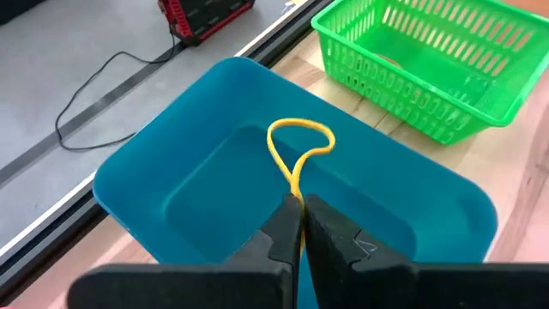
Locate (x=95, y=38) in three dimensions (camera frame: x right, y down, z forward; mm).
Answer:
(-1051, -689, 1593)

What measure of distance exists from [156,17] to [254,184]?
179.8 centimetres

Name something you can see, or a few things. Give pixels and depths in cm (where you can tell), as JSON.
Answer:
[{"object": "blue basket", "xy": [197, 197], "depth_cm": 21.3}, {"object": "yellow rubber band", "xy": [298, 143]}]

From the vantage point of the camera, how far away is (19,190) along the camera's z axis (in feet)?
3.86

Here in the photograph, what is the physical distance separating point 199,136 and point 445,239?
6.91 inches

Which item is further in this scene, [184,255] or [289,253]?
[184,255]

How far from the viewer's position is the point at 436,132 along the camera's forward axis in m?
0.21

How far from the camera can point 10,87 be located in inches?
57.57

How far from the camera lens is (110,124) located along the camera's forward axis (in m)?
1.30

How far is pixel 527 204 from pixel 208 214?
231 mm

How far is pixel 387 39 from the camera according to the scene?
27.5 centimetres

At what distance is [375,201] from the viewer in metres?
0.20

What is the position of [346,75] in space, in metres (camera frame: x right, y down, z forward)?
(0.059, -0.069, 0.237)

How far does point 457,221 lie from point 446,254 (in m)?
0.02

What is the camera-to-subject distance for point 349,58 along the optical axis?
215 mm

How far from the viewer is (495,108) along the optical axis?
0.19 m

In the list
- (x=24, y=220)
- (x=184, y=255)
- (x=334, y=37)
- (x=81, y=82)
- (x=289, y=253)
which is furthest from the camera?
(x=81, y=82)

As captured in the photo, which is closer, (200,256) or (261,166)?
(200,256)
